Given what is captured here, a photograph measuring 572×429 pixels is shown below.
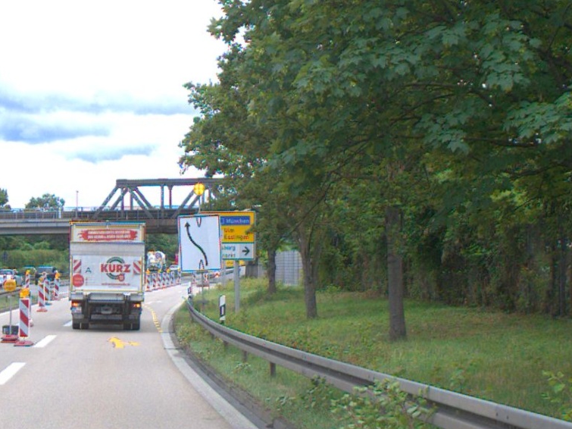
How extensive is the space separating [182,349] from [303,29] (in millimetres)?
20463

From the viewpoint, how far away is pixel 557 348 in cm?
2151

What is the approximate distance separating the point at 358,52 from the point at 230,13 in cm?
351

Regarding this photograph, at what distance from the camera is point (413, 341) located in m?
26.9

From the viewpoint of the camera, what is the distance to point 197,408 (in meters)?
17.5

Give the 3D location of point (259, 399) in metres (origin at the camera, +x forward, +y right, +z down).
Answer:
(17.53, -0.38, 2.52)

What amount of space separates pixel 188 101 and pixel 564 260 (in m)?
29.0

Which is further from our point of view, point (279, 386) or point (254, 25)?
point (279, 386)

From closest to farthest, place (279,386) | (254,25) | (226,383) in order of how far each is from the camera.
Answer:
(254,25) → (279,386) → (226,383)

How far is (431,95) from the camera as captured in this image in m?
16.8

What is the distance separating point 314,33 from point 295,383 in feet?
20.1

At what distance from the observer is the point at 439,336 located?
2816 centimetres

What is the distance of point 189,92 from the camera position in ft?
184

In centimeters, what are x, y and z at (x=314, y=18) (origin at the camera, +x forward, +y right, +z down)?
(1365, 29, -203)

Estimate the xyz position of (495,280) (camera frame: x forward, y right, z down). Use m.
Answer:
(35.16, 5.80, 1.77)

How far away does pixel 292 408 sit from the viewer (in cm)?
1516

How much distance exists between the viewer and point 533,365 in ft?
60.8

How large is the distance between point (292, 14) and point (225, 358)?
37.7 ft

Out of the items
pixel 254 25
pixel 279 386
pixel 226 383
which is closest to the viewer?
pixel 254 25

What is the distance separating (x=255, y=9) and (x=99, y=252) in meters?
25.7

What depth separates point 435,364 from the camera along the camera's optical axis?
66.6 ft
